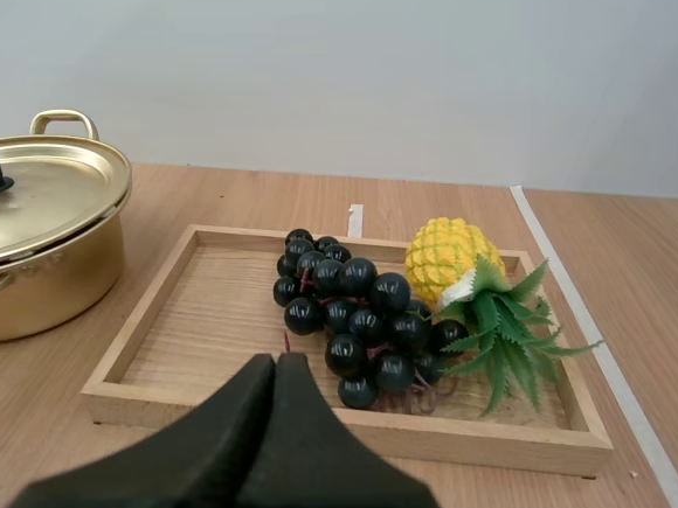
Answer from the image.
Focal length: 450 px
**Work out whether the spot at column 484, row 467 or the spot at column 48, row 161 is the more distant one.**
the spot at column 48, row 161

**the depth at the spot at column 140, row 428?**
roughly 0.236 m

**Which is at less depth: the spot at column 16, row 78 or the spot at column 429, row 243?**
the spot at column 429, row 243

